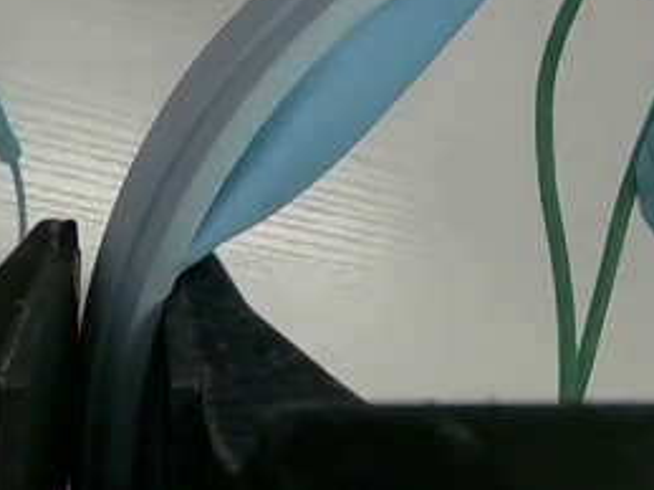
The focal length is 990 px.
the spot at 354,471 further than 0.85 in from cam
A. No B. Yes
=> B.
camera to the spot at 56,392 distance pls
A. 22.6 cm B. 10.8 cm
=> B.
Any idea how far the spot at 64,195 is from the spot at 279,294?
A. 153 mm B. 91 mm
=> B.
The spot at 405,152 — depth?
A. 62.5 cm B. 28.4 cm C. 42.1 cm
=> C.
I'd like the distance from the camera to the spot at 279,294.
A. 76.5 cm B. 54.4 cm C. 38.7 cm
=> C.
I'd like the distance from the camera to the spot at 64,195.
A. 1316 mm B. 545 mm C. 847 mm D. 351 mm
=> D.
